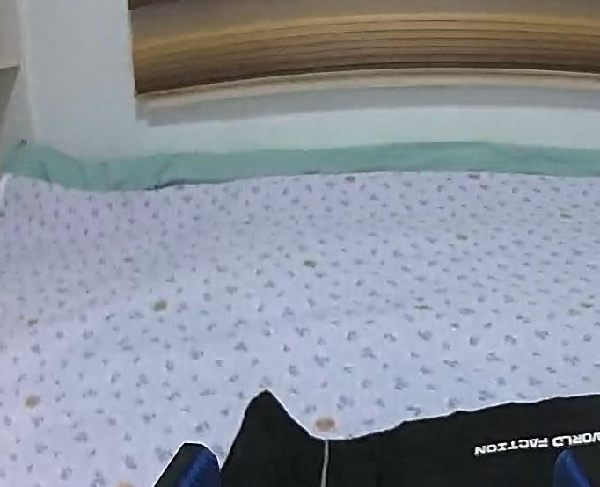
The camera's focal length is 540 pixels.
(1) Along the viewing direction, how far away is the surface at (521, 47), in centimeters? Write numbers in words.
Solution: ninety-three centimetres
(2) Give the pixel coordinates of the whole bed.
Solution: (404, 276)
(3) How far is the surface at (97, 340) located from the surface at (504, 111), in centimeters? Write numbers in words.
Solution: eighty-four centimetres
